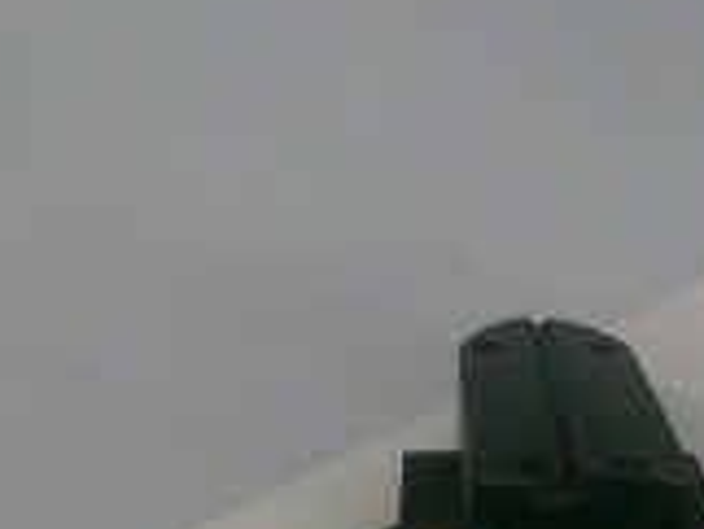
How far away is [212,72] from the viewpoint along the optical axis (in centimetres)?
20.9

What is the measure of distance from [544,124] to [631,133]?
0.017 meters

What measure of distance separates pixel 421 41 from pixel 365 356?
0.082 metres

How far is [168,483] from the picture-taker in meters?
0.149

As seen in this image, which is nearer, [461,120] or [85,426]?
[85,426]

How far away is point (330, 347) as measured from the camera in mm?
162

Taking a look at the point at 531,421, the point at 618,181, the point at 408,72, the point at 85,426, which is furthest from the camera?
the point at 408,72

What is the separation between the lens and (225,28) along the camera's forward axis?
0.714 feet

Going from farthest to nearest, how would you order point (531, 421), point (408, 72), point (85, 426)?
point (408, 72) > point (85, 426) > point (531, 421)

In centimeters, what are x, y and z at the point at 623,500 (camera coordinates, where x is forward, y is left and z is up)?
(7.2, -2.1, -1.8)

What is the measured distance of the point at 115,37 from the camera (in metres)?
0.218

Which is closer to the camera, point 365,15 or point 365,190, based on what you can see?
point 365,190

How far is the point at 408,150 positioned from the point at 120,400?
73 millimetres

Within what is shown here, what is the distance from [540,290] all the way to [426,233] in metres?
0.024

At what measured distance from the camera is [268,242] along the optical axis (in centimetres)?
17.8

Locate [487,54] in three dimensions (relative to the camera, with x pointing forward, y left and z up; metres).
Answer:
(0.205, -0.029, 0.044)

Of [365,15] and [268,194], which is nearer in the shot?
[268,194]

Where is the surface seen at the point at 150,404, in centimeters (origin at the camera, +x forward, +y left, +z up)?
(15.8, 3.3, -2.3)

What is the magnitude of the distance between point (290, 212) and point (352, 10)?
0.197 feet

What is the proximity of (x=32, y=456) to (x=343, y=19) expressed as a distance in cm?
11.6

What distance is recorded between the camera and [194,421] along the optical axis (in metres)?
0.155

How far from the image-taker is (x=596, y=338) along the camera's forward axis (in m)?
0.106

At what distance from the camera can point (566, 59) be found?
0.662 feet
